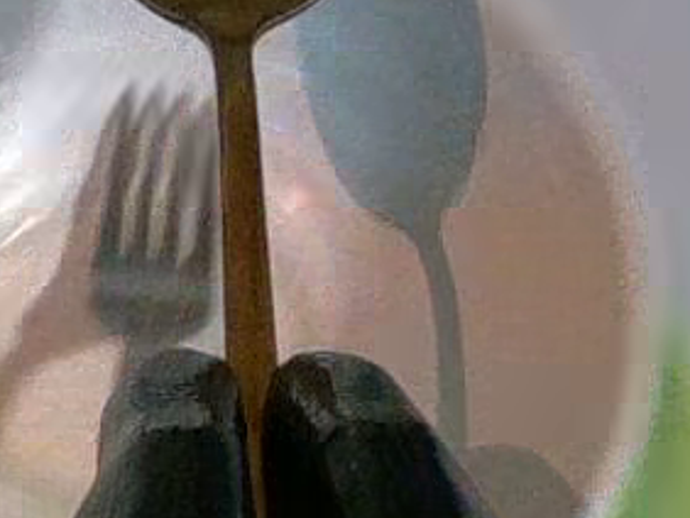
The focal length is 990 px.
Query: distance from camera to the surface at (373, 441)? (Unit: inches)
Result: about 3.0 inches
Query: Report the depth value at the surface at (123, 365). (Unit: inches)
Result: about 7.0 inches
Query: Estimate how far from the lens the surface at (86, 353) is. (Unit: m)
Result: about 0.178 meters
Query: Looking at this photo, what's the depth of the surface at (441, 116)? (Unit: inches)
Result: about 6.6 inches
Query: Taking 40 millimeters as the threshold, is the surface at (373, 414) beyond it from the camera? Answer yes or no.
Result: yes
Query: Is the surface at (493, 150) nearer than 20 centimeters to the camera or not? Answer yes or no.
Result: yes
